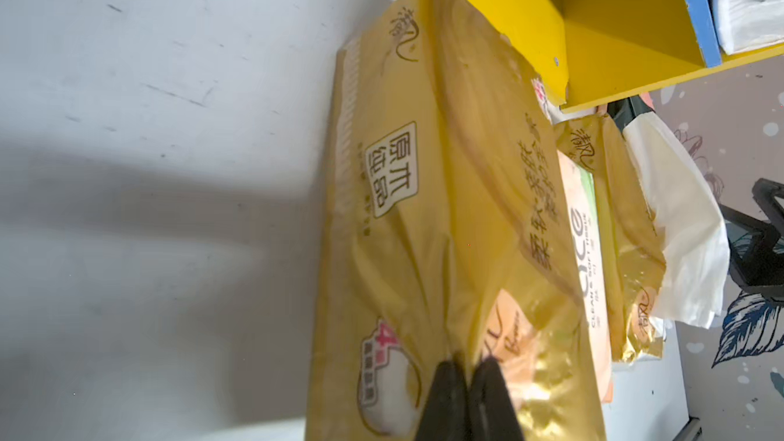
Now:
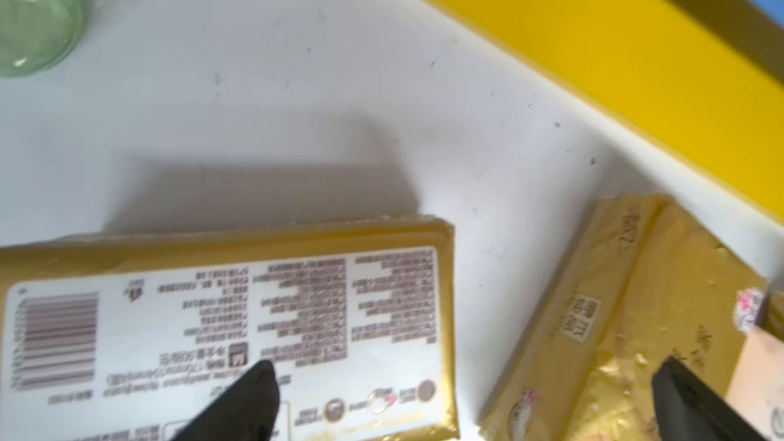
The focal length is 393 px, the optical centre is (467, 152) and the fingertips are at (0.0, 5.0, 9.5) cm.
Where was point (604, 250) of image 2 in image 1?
[382, 77]
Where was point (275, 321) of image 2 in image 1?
out of view
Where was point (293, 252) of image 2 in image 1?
out of view
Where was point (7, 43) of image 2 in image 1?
out of view
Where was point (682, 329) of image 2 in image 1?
[515, 117]
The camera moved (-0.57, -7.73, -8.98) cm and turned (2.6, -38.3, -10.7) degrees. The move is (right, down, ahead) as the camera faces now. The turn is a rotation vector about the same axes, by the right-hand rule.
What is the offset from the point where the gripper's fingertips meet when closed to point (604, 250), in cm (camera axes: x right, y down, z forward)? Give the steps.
Same point in image 1: (382, 77)
Lens distortion: small
Without the rotation = (382, 77) rotated by (-2.6, 38.3, 10.7) degrees = (674, 101)
Shift in y = 101 − 250 = -149 px
Pixels from centre = 101 − 152 = -51 px
Depth = (focal length × move down − pixels from centre × move ahead) / shift = (393 × (-7.73) − (-51) × (-8.98)) / (-149) = (-3037.89 − 457.98) / (-149) = -3495.87 / (-149) = 23.5 cm
Right of the camera ≈ 8.2 cm
Down from the camera ≈ 5.5 cm
Offset = (right, down, depth) − fingertips = (8.2, 5.5, 23.5) − (0.0, 5.0, 9.5) = (8.2, 0.5, 14.0) cm
Is that point where the fingertips would close? no
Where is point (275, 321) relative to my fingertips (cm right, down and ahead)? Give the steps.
Same point in image 1: out of view, so can't triangulate
Depth ≈ 14.2 cm
Right of the camera ≈ -7.0 cm
Down from the camera ≈ 5.7 cm
Offset = (right, down, depth) − fingertips = (-7.0, 5.7, 14.2) − (0.0, 5.0, 9.5) = (-7.0, 0.7, 4.7) cm
Is that point where the fingertips would close? no
